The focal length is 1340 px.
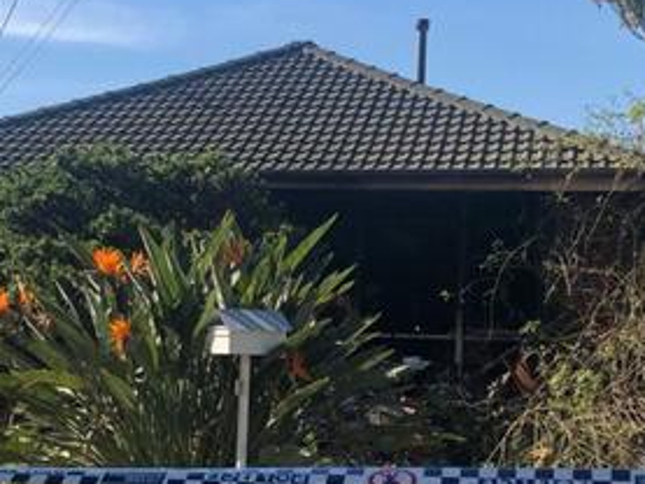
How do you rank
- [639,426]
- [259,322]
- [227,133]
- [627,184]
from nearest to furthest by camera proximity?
[259,322]
[639,426]
[627,184]
[227,133]

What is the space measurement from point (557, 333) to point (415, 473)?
25.0 feet

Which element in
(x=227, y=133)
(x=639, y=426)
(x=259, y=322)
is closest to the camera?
(x=259, y=322)

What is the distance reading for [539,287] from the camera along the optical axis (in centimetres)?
1513

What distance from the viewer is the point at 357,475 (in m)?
6.21

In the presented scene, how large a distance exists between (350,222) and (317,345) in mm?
8580

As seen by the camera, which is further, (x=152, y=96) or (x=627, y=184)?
(x=152, y=96)

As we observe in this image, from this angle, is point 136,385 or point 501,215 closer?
point 136,385

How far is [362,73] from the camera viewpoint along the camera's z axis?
19105 mm

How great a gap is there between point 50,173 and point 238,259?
6275 millimetres

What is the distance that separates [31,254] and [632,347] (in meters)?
5.56

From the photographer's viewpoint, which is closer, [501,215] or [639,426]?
[639,426]

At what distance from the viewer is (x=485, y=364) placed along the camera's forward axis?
14.9m

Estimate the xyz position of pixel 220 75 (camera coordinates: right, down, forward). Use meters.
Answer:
(-1.51, -2.45, 19.70)

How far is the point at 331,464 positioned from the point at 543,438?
188 inches

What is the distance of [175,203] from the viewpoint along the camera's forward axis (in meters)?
13.7

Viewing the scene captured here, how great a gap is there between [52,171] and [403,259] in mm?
4593

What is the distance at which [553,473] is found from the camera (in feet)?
19.7

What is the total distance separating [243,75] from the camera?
1958 cm

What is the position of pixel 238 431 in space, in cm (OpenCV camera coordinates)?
(-43, 98, 693)

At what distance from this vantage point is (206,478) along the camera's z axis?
6443 mm

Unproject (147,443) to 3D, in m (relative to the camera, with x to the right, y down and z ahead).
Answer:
(-0.94, 1.08, 7.17)

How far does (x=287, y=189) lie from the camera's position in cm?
1577
